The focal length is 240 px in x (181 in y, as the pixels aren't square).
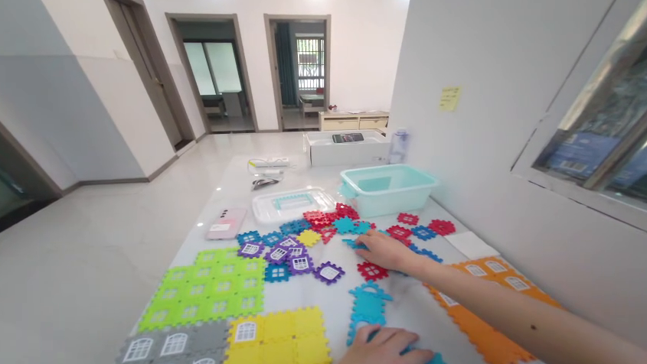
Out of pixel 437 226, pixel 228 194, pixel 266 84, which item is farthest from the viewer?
pixel 266 84

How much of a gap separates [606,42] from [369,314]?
622 mm

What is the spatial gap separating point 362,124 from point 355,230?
374.0 centimetres

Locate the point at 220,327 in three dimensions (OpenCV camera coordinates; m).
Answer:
(-0.165, 0.309, 0.373)

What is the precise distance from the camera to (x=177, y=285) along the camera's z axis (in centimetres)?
45.6

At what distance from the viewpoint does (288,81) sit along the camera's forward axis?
22.928ft

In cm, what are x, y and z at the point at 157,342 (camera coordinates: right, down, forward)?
(-25.4, 32.5, 35.5)

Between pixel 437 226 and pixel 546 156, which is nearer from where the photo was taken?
pixel 546 156

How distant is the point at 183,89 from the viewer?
11.126 ft

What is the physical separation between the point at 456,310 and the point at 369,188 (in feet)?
1.481

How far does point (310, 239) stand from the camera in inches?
22.31

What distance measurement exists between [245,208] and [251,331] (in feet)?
1.354

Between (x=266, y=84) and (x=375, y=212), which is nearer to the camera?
(x=375, y=212)

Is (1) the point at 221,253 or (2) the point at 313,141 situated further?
(2) the point at 313,141

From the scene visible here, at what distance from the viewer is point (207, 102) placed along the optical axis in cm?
575.6

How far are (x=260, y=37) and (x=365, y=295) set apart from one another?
4.156m

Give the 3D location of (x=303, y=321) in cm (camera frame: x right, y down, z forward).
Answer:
(-3.1, 30.0, 37.9)

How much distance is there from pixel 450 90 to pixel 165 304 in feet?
2.938

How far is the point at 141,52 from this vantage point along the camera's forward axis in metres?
2.628

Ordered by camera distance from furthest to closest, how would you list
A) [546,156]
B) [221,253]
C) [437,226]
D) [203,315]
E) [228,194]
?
[228,194]
[437,226]
[221,253]
[546,156]
[203,315]

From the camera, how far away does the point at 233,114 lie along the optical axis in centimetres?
717.1

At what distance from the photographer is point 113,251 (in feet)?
5.869

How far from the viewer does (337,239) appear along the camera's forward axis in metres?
0.566
